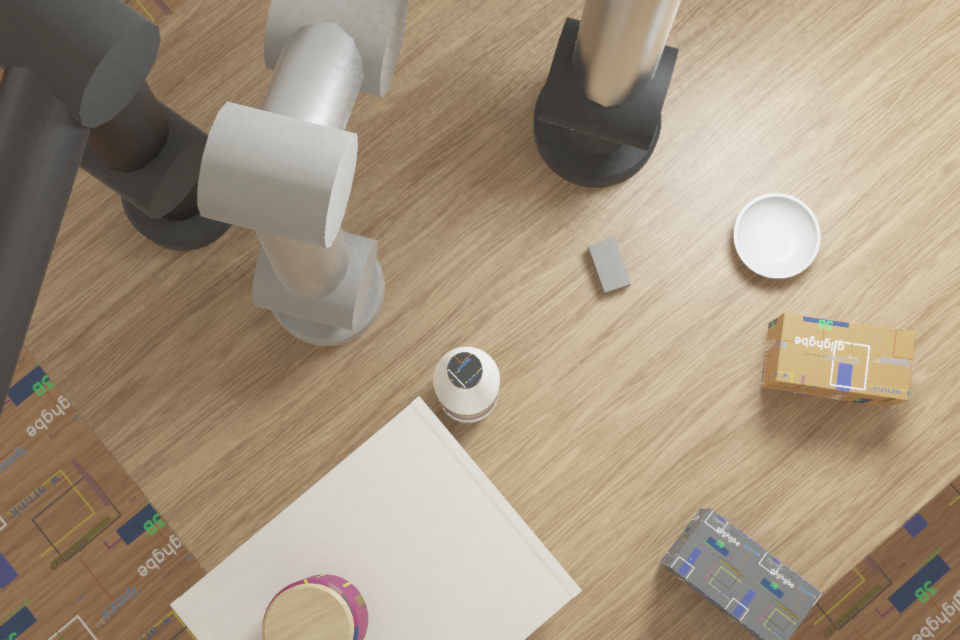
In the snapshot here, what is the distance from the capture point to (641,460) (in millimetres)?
1411

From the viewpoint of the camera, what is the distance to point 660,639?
1388mm

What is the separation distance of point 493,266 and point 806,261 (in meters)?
0.312

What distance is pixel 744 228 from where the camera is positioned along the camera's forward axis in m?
1.434

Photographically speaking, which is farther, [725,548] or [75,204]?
[75,204]

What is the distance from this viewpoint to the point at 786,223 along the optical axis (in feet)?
4.719

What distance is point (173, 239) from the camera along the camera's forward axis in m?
1.407

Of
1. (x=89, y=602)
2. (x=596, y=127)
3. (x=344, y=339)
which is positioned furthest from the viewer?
(x=89, y=602)

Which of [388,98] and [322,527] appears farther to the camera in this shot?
[388,98]

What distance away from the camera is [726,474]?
1409 millimetres

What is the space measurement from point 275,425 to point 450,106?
1.214ft

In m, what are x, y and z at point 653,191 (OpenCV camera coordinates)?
(0.176, -0.131, 1.447)

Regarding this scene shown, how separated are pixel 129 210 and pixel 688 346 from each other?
1.879 feet

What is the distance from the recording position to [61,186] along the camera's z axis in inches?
39.74

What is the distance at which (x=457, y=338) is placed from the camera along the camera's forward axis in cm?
142.8

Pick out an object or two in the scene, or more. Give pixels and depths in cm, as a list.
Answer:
- bowl [777,235]: 143.7 cm
- bottle [467,384]: 119.0 cm

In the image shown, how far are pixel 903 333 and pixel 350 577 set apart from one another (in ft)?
1.892

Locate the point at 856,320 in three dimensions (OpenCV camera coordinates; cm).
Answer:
(37.8, 0.1, 142.9)
